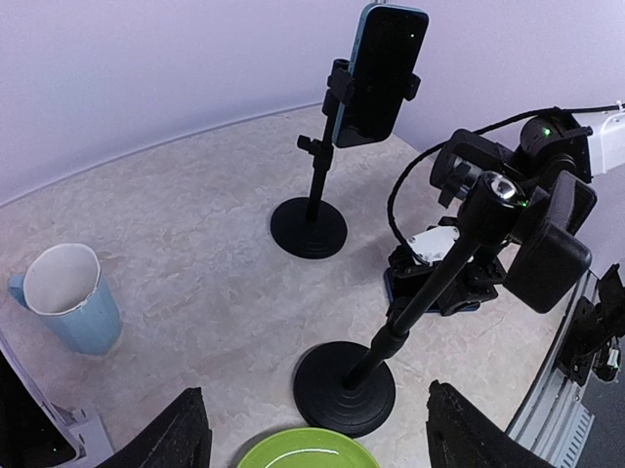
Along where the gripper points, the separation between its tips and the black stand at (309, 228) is 15.1 inches.
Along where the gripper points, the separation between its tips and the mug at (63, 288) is 7.1 inches.
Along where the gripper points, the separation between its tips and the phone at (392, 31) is 9.1 inches.
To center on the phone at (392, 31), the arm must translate right.
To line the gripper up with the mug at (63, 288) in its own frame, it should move 10.4 inches to the left and 3.7 inches down.
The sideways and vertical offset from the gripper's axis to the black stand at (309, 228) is 0.2 inches to the left and 4.8 inches down.
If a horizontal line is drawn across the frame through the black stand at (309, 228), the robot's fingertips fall below it.
